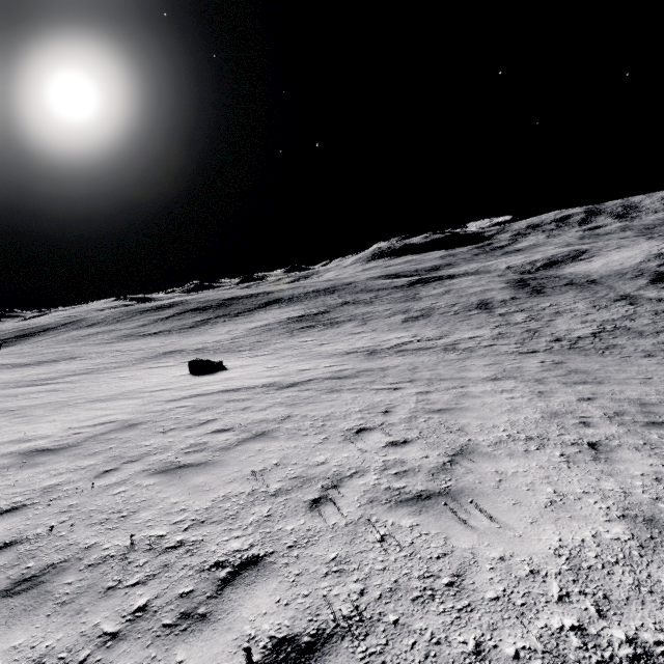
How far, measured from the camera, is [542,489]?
14.3ft

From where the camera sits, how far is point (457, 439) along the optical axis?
6.31 m

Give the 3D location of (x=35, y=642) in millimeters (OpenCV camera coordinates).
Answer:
(-2406, 2524, 2697)

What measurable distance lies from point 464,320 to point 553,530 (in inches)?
1108

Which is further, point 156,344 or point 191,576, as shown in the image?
point 156,344

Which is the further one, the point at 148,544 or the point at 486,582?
the point at 148,544

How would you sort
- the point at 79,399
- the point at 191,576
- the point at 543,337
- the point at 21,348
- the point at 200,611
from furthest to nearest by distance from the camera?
the point at 21,348 → the point at 543,337 → the point at 79,399 → the point at 191,576 → the point at 200,611

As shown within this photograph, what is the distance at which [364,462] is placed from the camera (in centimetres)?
559

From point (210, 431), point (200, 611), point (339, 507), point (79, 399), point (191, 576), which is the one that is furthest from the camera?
point (79, 399)

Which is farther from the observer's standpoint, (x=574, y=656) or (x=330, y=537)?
(x=330, y=537)

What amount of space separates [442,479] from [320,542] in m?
2.10

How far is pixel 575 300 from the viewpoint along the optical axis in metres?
31.3

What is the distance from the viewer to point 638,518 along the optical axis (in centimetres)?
366

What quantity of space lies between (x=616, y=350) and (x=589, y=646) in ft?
59.7

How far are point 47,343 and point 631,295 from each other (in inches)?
2954

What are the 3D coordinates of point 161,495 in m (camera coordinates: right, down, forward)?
(-2.53, 2.42, 4.92)

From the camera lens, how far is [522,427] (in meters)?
6.67

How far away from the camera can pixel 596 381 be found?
10.8 m

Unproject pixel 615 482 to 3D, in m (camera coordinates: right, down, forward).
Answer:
(3.78, 2.01, 4.42)

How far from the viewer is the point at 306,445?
6488 millimetres

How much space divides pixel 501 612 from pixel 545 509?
5.73 feet

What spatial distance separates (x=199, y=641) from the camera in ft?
8.46

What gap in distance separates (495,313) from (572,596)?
1221 inches
